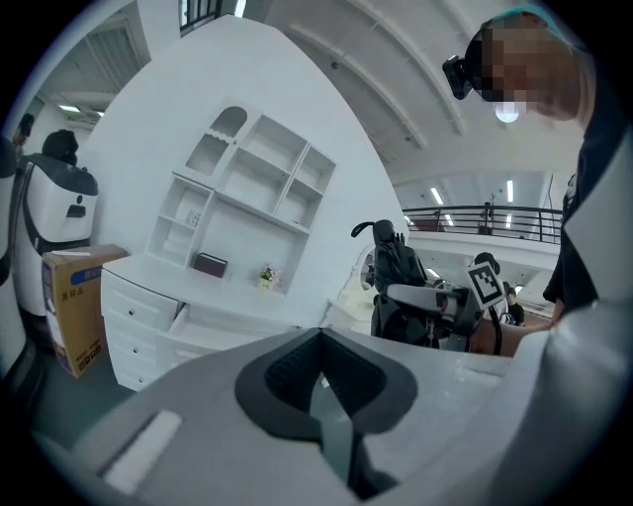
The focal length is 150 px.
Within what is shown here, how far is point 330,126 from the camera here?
1.26 metres

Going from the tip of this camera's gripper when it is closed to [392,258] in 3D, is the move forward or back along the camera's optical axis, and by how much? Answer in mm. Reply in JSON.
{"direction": "forward", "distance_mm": 96}

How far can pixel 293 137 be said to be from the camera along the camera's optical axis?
95.1 centimetres

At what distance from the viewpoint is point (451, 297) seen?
151mm

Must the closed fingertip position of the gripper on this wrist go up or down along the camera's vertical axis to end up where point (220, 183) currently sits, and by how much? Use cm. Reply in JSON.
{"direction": "up", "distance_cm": 48.5}

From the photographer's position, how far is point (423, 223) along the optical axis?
157.53 inches

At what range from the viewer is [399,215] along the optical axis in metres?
1.94

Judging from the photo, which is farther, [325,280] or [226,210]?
[325,280]

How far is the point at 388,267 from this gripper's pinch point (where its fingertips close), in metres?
0.14

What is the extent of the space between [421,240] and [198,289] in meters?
4.45

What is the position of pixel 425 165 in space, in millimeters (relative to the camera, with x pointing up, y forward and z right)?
(3005, 3990, 3695)

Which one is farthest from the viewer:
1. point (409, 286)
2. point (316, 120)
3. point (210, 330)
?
point (316, 120)

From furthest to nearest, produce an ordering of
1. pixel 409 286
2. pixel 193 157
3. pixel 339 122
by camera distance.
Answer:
pixel 339 122, pixel 193 157, pixel 409 286

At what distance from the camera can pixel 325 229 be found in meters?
1.37

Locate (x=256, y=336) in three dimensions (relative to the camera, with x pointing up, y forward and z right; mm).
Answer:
(-415, 658, -301)

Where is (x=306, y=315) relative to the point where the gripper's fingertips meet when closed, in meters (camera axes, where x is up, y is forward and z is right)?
(-0.558, 1.284, -0.117)

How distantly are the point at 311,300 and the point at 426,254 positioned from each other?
4108 mm

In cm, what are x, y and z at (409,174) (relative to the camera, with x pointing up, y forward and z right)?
(284.3, 448.9, 332.3)

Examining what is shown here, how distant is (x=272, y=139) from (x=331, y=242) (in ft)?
3.44

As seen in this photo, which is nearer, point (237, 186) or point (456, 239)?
point (237, 186)

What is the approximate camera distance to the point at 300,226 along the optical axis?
3.358 ft

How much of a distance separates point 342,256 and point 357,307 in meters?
0.57

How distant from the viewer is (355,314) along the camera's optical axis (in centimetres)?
125.8

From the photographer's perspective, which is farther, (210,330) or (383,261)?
(210,330)

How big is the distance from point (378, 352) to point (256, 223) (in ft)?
3.85

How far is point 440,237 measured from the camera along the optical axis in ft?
9.82

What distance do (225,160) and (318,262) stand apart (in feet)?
3.54
